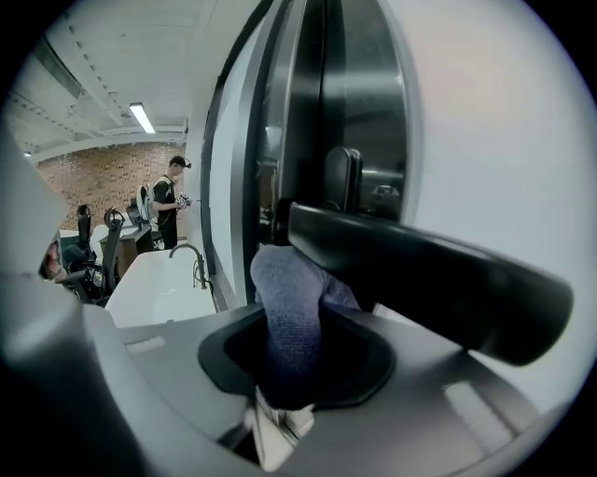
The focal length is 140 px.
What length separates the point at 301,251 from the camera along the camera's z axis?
3.89 inches

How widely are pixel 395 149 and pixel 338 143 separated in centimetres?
4.3

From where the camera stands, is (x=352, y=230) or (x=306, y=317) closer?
(x=352, y=230)

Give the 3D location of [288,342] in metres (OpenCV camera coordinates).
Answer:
(-0.006, 0.068, 0.076)

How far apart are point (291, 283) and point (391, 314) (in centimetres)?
10.0

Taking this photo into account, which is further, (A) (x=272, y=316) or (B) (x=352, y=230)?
(A) (x=272, y=316)

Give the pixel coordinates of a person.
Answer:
(172,200)

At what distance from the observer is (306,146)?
4.03 inches

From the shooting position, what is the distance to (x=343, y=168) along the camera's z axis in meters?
0.09

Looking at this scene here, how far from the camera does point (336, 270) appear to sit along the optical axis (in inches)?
3.21

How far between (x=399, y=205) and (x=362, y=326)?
7.4cm

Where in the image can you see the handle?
[421, 270]

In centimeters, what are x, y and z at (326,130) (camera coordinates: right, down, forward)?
(2.3, -8.5, 10.0)

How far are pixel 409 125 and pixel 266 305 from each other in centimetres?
14.8

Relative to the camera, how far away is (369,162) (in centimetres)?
8.1

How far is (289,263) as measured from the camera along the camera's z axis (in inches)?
3.88

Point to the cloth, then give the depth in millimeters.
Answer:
(289, 308), 85 millimeters

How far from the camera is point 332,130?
96 mm

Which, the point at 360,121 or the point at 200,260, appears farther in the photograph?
the point at 200,260

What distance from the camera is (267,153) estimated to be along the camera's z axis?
11.3 centimetres
